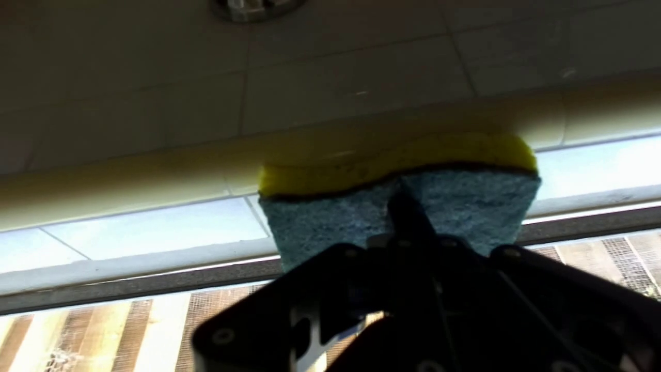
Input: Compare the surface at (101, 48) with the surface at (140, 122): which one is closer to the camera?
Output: the surface at (140, 122)
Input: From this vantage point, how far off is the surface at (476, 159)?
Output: approximately 6.1 inches
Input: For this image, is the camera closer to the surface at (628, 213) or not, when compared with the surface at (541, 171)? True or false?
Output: false
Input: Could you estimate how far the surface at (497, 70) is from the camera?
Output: approximately 6.9 inches
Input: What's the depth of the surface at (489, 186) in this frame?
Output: approximately 6.3 inches
